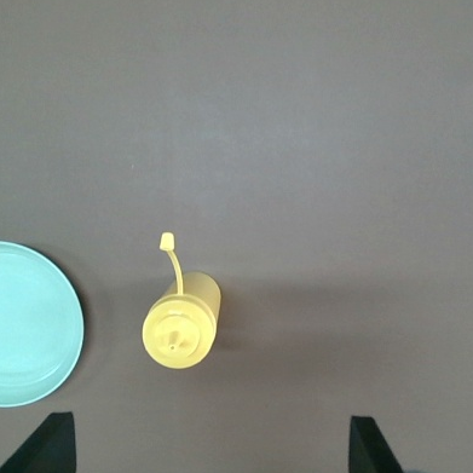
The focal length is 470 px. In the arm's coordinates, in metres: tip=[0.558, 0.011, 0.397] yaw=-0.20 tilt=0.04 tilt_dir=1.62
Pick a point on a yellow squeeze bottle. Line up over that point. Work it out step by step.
Yellow squeeze bottle: pixel (180, 322)
Spot straight below the gripper: (238, 281)
Offset right in the picture ~ -0.045 m
Offset up in the picture ~ -0.012 m
Picture right, in the arm's axes = (cos(yaw), sin(yaw)) = (cos(-0.20), sin(-0.20)) = (0.980, -0.199)
Picture up, in the arm's axes = (-sin(yaw), cos(yaw)) = (0.199, 0.980)
Move = offset right * picture right + offset up * picture up = -0.045 * (0.980, -0.199) + (-0.012) * (0.199, 0.980) = (-0.046, -0.003) m
Goal = tip + move = (0.558, 0.011) + (-0.046, -0.003) = (0.512, 0.008) m
Distance to move = sqrt((-0.046)**2 + (-0.003)**2) = 0.046 m
Lined up already (within 0.02 m)? 0.046 >= 0.02, so no
